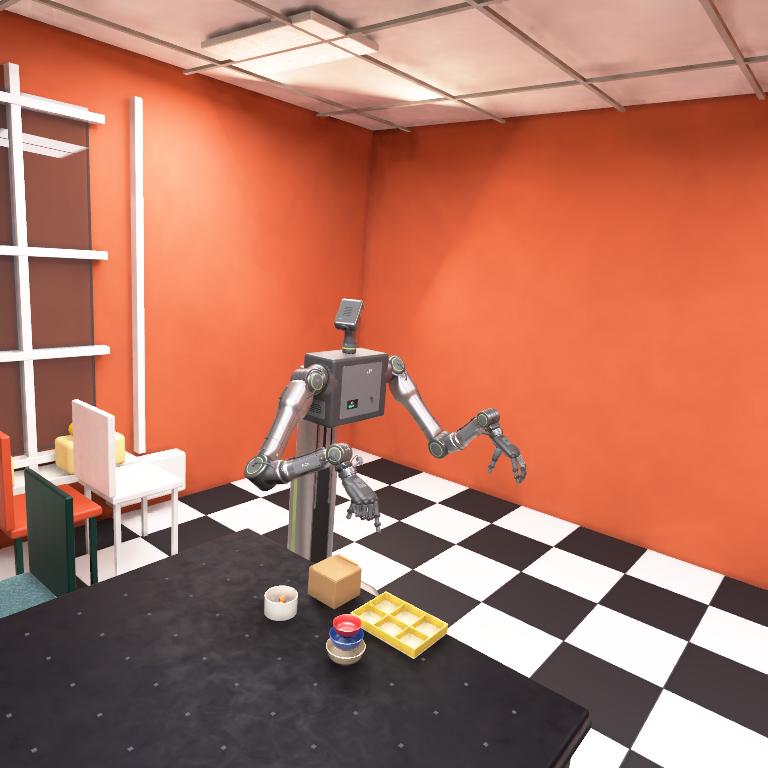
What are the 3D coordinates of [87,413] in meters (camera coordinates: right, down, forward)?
(-1.658, 0.165, 3.324)

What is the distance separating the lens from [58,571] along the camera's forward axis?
2.344m

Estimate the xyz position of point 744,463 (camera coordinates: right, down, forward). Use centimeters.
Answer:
(232.9, 51.4, 384.0)

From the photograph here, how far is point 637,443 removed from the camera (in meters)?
4.255

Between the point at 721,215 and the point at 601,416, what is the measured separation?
154.7cm

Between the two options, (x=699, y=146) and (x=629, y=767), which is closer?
(x=629, y=767)

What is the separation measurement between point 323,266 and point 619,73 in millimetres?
2757

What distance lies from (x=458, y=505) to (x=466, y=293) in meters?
1.761

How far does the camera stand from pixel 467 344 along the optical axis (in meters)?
5.062

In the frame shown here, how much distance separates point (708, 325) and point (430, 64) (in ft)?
7.906

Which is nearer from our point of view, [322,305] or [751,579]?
[751,579]

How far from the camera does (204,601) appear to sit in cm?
198.3

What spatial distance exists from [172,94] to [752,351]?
409.9 cm

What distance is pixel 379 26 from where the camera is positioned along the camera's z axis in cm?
283.1

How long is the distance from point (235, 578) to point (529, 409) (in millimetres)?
3168

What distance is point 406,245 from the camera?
210.65 inches

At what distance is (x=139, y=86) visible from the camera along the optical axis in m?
3.759

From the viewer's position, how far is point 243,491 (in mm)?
4765

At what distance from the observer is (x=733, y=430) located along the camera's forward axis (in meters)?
3.859

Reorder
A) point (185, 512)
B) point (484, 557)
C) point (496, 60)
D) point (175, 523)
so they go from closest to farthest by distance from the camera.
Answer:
1. point (496, 60)
2. point (175, 523)
3. point (484, 557)
4. point (185, 512)

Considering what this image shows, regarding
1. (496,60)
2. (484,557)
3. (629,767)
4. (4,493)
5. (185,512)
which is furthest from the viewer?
(185,512)

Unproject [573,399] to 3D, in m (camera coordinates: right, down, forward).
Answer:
(1.442, 0.118, 4.521)

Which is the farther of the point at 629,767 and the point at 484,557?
the point at 484,557
